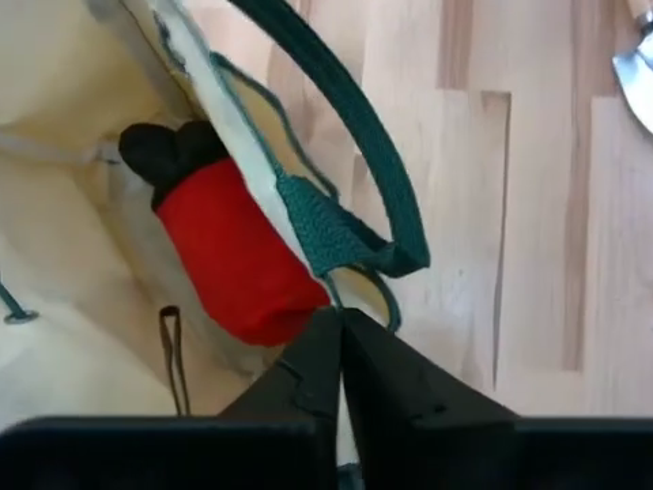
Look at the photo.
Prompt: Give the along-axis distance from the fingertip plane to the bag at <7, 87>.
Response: around 90mm

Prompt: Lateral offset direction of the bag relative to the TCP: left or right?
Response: left

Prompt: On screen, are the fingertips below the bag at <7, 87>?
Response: yes

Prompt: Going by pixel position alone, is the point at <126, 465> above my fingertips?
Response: no

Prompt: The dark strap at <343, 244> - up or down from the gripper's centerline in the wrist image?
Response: up

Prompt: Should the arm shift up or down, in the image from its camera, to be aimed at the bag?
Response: up

